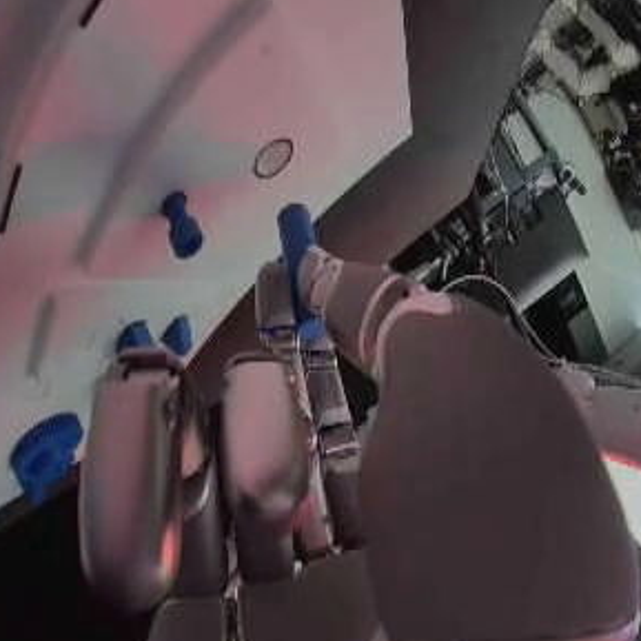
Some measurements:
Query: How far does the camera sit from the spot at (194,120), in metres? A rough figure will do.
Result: approx. 0.10 m
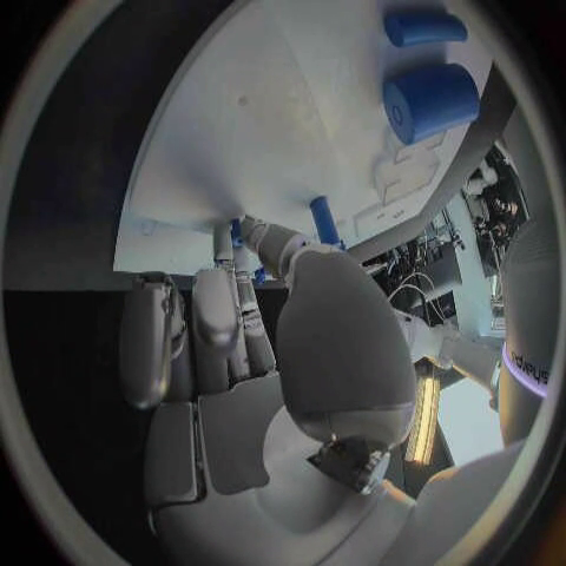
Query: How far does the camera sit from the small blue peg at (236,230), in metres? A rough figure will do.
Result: approx. 0.12 m
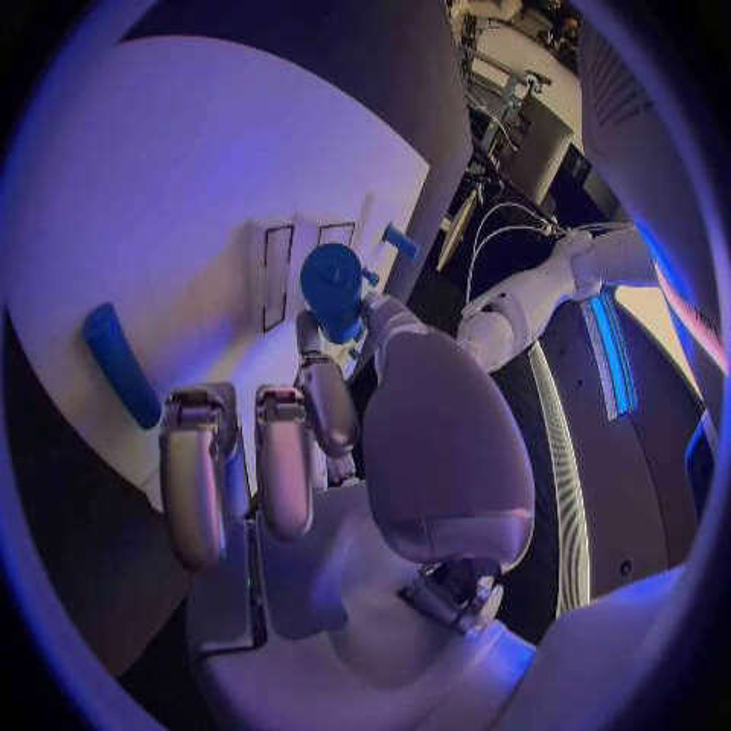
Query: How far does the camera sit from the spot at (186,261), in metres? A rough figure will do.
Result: approx. 0.07 m
